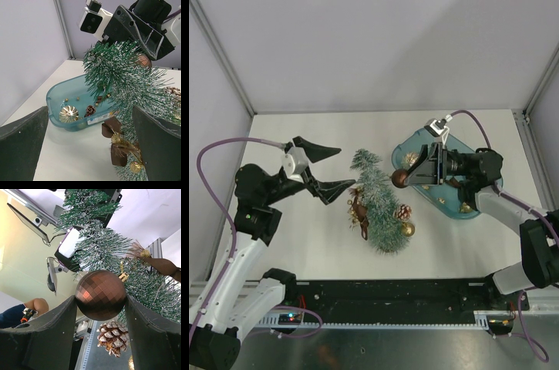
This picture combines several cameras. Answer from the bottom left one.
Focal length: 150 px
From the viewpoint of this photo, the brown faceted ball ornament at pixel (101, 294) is 126 millimeters away.
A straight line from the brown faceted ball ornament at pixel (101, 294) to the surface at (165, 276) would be 121 millimeters long.
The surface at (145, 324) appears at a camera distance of 75 millimeters.
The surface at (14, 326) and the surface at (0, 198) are 937 millimeters apart.
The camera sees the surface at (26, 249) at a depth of 1469 millimeters.
